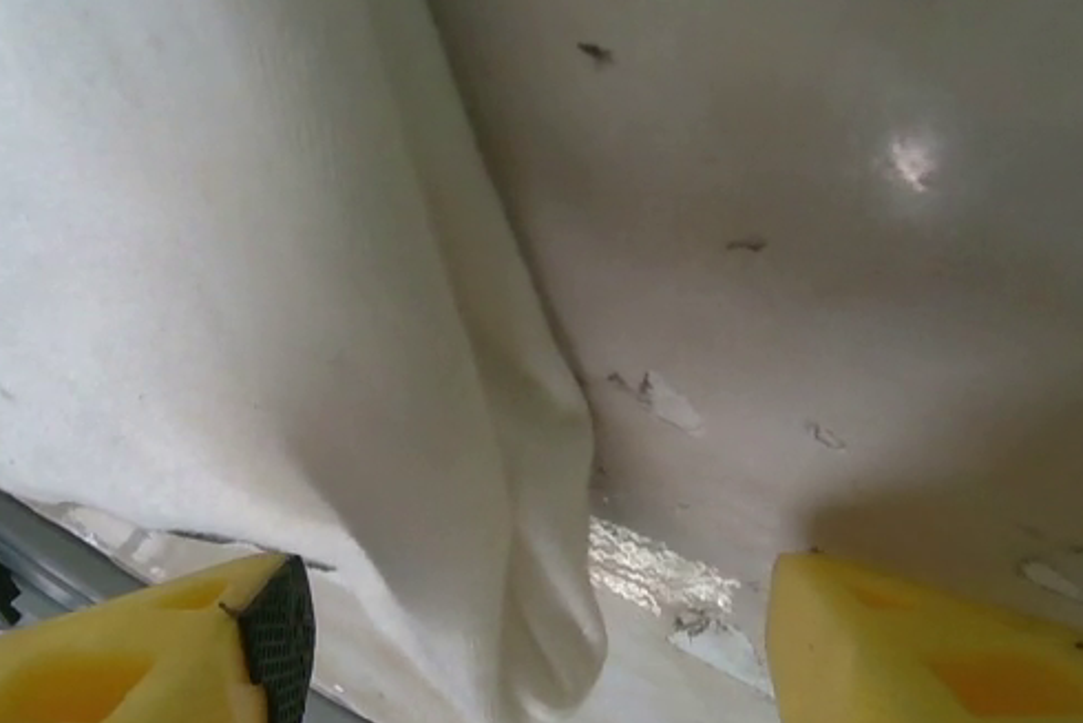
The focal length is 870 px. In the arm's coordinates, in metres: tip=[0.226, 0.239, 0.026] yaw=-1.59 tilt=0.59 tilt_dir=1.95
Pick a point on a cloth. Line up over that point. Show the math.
Cloth: pixel (308, 301)
Where the gripper would land: (591, 518)
Gap right in the picture ≈ -0.023 m
Gap up in the picture ≈ 0.034 m
Picture right, in the arm's axes = (cos(yaw), sin(yaw)) = (cos(-1.59), sin(-1.59)) = (-0.019, -1.000)
Picture up, in the arm's axes = (-sin(yaw), cos(yaw)) = (1.000, -0.019)
Move = gap right × picture right + gap up × picture up = -0.023 × (-0.019, -1.000) + 0.034 × (1.000, -0.019) = (0.034, 0.022) m
Target = tip + move = (0.226, 0.239) + (0.034, 0.022) = (0.260, 0.261) m
Distance to move = √(0.034² + 0.022²) = 0.040 m
Lined up before the move (within 0.02 m)? 0.040 ≥ 0.02, so no
